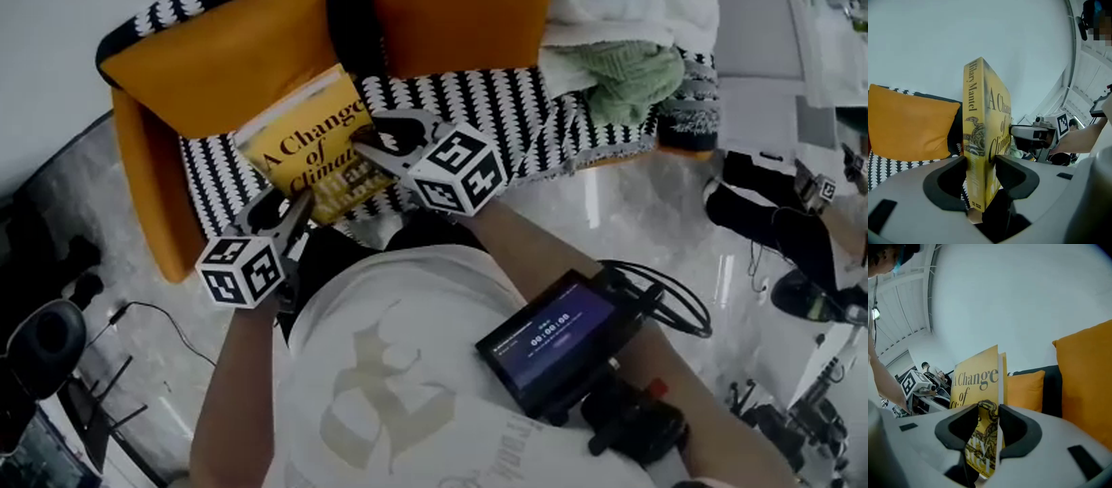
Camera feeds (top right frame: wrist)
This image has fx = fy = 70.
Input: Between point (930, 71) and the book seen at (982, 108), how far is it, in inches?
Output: 18.8 inches
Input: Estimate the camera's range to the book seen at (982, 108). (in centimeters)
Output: 9.0 centimeters
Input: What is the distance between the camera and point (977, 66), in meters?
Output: 0.091 meters
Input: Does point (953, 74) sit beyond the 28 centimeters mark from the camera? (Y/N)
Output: Y
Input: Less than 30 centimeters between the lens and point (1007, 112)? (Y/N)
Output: Y
